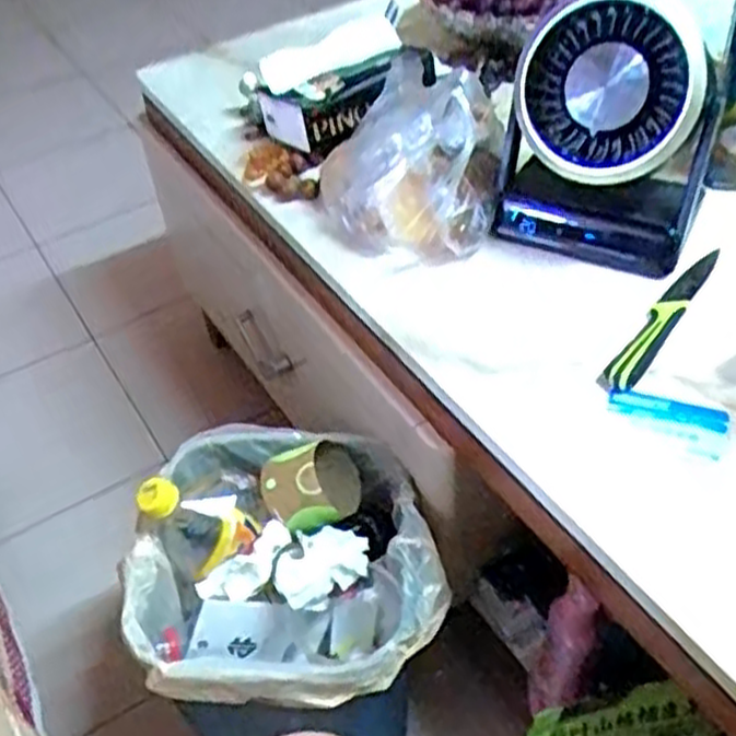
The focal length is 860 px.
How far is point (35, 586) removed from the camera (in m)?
1.125

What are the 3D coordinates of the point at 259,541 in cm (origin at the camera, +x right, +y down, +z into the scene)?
(-9.3, 14.9, 73.1)

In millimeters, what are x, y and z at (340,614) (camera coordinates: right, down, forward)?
(-23, 211, 730)

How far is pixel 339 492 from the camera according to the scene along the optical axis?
2.517 ft

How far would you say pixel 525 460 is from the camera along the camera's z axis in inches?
24.99

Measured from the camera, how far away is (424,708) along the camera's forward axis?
990mm

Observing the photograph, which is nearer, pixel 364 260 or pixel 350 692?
pixel 350 692

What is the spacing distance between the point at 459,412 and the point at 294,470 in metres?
0.168

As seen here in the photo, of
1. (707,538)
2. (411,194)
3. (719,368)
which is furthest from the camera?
(411,194)

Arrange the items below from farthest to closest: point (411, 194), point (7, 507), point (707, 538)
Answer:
point (7, 507)
point (411, 194)
point (707, 538)

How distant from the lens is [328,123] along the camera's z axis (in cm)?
85.3

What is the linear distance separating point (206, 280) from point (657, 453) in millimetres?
881

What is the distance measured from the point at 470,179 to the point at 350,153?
128 millimetres

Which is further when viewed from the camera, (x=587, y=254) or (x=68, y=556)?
(x=68, y=556)

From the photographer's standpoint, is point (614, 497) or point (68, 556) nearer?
point (614, 497)

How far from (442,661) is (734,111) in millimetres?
658

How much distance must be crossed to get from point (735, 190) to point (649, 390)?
0.944 ft

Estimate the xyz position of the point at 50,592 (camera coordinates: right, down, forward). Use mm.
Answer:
(-422, 299, 1140)

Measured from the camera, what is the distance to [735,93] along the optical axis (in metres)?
0.727

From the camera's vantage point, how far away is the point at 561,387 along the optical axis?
0.641m

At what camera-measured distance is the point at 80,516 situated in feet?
3.736

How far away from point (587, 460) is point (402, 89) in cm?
34.8

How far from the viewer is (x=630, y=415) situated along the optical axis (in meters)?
0.613
